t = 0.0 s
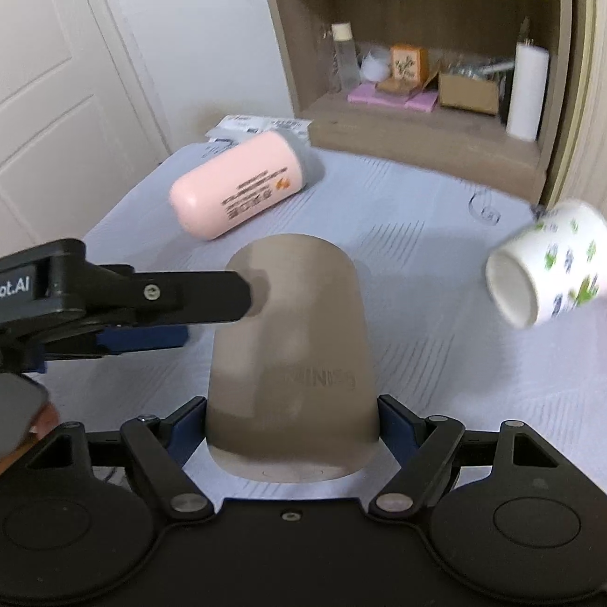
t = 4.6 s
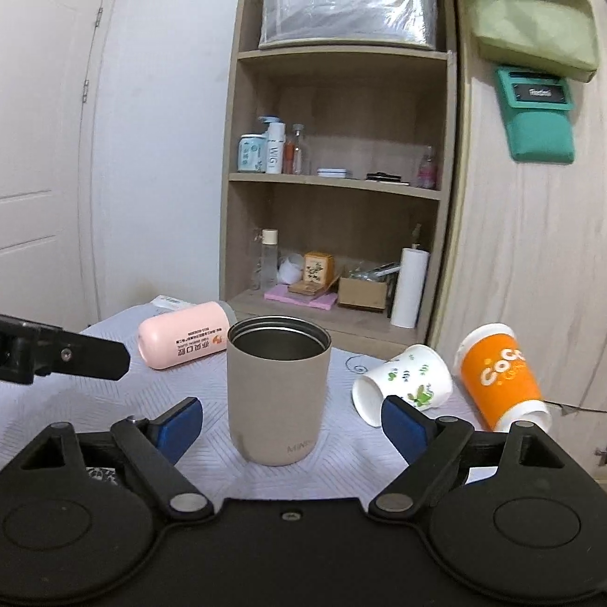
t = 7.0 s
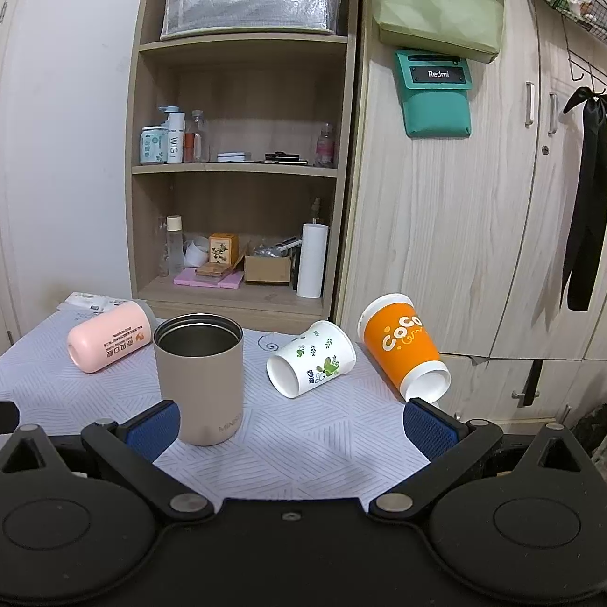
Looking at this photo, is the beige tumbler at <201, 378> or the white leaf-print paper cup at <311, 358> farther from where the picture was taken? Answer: The white leaf-print paper cup
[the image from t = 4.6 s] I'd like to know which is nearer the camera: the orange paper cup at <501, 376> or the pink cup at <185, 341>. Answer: The orange paper cup
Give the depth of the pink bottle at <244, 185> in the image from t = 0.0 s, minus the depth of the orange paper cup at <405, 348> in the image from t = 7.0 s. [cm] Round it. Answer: -13 centimetres
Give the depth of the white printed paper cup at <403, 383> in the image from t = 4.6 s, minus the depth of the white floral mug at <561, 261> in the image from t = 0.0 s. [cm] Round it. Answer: 15 centimetres
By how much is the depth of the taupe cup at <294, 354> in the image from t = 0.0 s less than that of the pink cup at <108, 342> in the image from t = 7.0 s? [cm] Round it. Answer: 25 centimetres
